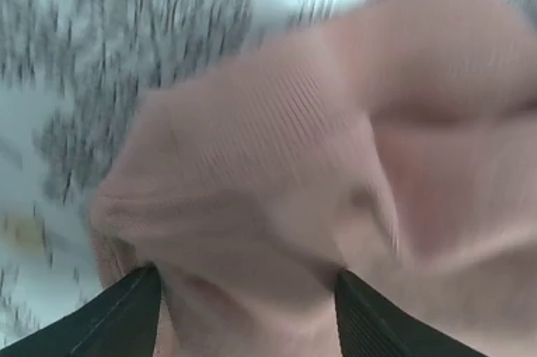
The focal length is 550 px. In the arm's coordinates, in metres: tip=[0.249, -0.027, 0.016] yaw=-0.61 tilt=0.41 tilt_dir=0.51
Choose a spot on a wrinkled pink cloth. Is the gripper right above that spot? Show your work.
Wrinkled pink cloth: at (508, 182)
Going straight down, the gripper lands at: (241, 282)
Gap right in the picture ≈ 0.064 m
Gap up in the picture ≈ 0.031 m
Picture right, in the arm's axes = (cos(yaw), sin(yaw)) = (cos(-0.61), sin(-0.61)) = (0.820, -0.573)
Picture up, in the arm's axes = (-sin(yaw), cos(yaw)) = (0.573, 0.820)
Move = gap right × picture right + gap up × picture up = 0.064 × (0.820, -0.573) + 0.031 × (0.573, 0.820) = (0.070, -0.011) m
New position = tip + move = (0.249, -0.027) + (0.070, -0.011) = (0.319, -0.038) m
Distance to move = √(0.070² + (-0.011)²) = 0.071 m
Lined up (within 0.02 m)? 0.071 ≥ 0.02, so no
